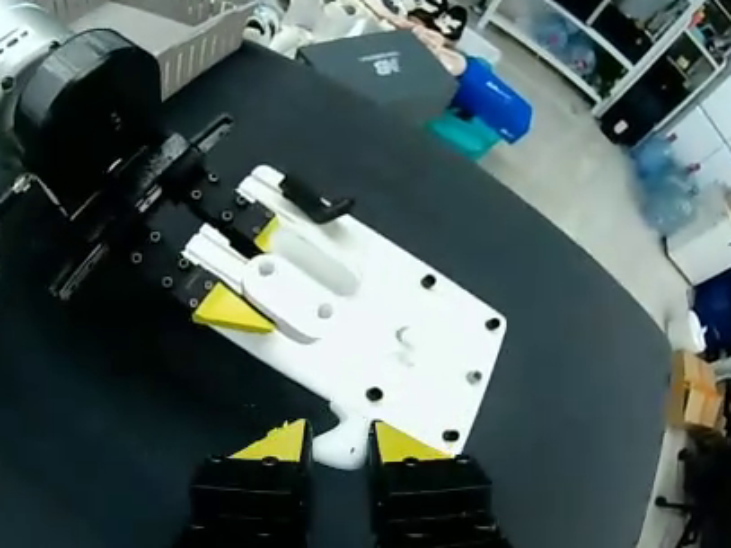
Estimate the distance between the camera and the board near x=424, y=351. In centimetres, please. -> 33.1 centimeters.
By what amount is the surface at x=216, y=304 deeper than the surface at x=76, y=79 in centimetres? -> 7.0 centimeters.
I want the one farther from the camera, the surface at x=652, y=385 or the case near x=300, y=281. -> The surface at x=652, y=385.
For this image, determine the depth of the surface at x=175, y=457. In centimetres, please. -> 23.9 centimeters.
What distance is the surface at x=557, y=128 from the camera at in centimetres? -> 212.7 centimeters.
